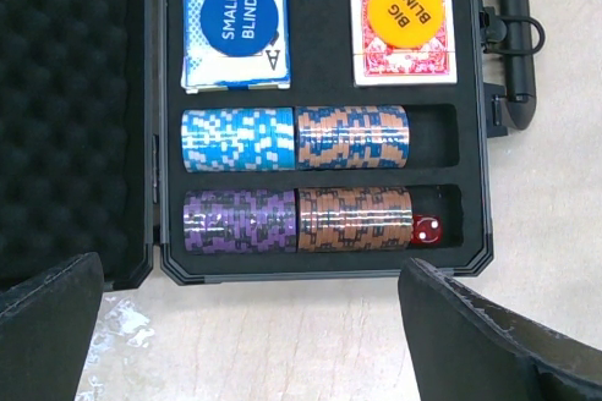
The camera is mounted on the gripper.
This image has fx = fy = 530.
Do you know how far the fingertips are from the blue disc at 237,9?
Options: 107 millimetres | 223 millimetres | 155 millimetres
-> 223 millimetres
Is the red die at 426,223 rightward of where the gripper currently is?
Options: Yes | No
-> Yes
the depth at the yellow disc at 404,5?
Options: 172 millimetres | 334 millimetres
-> 334 millimetres
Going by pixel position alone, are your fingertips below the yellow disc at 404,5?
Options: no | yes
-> yes
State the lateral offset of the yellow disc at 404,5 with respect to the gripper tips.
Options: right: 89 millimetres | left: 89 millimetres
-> right: 89 millimetres
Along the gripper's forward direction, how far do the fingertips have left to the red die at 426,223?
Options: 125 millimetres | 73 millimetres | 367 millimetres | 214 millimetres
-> 125 millimetres
